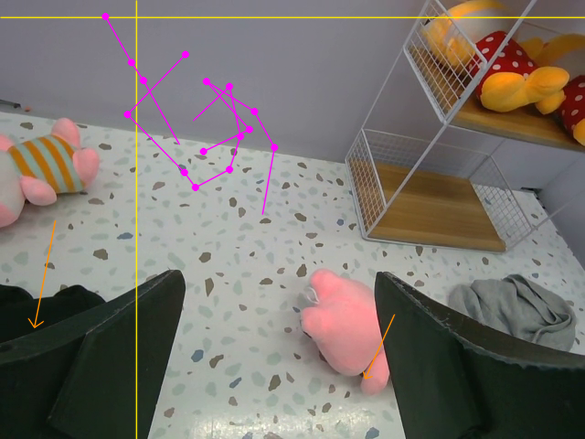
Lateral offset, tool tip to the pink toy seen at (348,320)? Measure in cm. right: 6.5 centimeters
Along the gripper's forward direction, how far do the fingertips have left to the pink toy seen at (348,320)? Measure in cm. 10.6 centimeters
